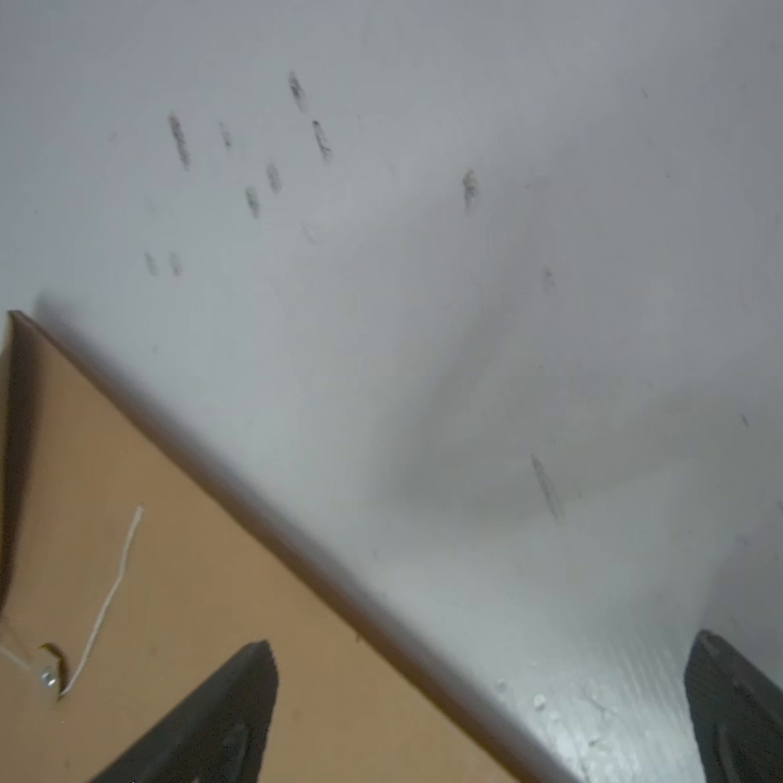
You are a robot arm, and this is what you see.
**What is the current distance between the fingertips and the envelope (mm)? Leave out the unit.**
102

